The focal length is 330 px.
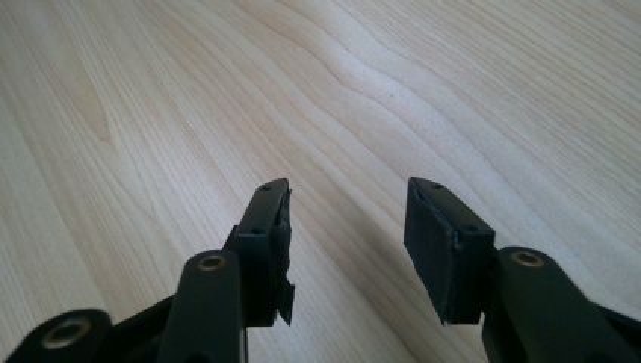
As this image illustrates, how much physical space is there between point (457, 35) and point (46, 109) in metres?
0.22

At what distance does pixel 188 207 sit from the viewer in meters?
0.15

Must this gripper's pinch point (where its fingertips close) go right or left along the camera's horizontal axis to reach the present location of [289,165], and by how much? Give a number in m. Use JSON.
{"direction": "left", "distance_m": 0.022}

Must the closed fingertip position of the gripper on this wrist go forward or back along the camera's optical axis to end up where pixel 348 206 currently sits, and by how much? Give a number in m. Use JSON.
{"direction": "forward", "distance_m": 0.025}

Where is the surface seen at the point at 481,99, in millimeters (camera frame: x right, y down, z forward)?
(69, -35, 141)

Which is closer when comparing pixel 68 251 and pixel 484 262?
pixel 484 262

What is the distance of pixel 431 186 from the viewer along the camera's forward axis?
9.0cm

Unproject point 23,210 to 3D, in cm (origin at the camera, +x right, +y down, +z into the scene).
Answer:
(-14.9, 1.5, 16.4)

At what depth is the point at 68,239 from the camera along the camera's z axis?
0.509ft

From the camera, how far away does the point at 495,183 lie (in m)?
0.13

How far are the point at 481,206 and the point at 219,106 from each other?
0.13m

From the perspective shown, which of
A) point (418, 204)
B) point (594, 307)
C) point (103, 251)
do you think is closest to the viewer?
point (594, 307)

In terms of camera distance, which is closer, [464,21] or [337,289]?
[337,289]

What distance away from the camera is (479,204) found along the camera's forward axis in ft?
0.42

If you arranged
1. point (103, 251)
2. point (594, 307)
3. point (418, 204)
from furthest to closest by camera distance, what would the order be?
point (103, 251) → point (418, 204) → point (594, 307)

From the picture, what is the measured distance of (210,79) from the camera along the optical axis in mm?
167

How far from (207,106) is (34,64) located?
4.75 inches

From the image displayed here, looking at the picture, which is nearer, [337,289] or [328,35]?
[337,289]

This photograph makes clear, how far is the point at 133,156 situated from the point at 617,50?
22.2 centimetres

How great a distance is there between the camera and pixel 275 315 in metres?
0.07

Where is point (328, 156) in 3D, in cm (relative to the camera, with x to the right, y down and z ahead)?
(0.4, -1.1, 14.5)

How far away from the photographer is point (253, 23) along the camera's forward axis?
0.568 feet

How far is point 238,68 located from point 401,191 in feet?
0.33

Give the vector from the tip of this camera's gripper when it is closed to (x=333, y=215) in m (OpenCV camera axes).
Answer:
(-0.003, 0.008, 0.025)

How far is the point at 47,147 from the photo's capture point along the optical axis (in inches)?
6.80

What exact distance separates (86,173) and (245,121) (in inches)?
3.36

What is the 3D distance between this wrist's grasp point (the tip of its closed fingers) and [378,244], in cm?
3.0
